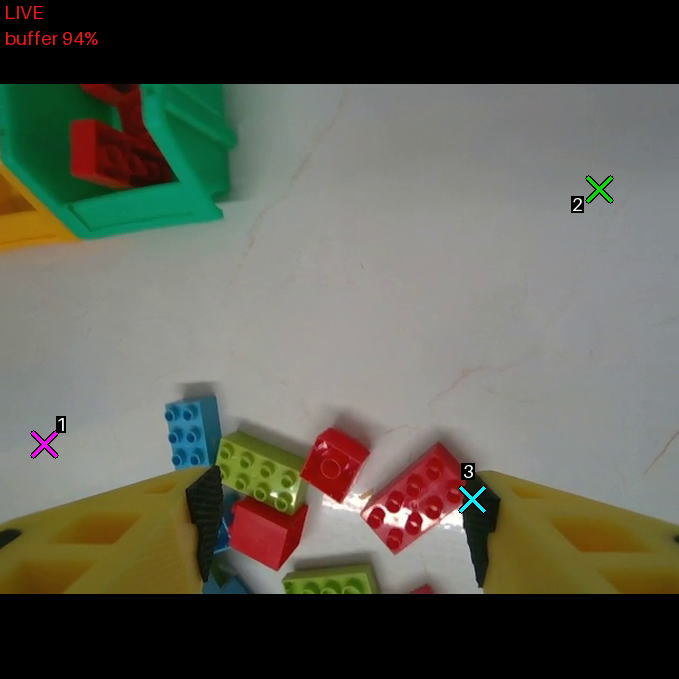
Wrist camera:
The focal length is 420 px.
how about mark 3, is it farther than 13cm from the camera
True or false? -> False.
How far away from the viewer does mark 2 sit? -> 21.2cm.
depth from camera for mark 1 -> 37.8cm.
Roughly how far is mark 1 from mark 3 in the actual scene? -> 42.0cm.
